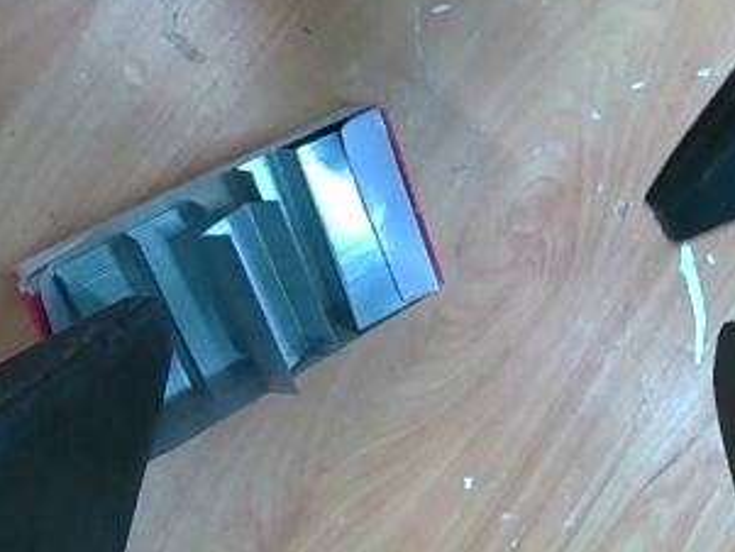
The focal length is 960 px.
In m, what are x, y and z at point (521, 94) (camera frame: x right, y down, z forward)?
(0.032, -0.038, 0.196)

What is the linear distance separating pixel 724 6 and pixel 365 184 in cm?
10.8

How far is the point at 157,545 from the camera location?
17.8cm

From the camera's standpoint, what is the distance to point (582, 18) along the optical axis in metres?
0.199

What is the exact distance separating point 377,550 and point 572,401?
56mm

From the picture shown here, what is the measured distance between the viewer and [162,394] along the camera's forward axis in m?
0.153

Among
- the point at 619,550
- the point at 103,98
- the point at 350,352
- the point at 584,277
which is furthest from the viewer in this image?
the point at 619,550

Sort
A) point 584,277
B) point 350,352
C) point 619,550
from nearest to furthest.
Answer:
1. point 350,352
2. point 584,277
3. point 619,550

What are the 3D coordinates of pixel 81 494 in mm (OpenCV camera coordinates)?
(-35, 27, 121)

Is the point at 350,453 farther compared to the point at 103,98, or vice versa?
the point at 350,453

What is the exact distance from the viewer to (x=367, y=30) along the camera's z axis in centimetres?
17.7

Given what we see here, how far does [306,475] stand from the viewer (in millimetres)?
189

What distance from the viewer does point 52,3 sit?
15.1cm

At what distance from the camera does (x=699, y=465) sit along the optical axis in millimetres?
244

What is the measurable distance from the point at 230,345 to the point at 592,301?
0.292ft

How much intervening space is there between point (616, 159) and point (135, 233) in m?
0.110

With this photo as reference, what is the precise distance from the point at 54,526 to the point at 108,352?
0.078 ft

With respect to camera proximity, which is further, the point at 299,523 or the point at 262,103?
the point at 299,523

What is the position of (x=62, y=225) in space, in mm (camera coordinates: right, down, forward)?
(-49, -8, 159)

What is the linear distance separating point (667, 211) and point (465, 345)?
0.078 meters

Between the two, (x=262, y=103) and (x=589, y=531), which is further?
(x=589, y=531)

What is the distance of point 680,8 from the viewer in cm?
21.2

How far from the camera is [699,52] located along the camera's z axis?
0.217m
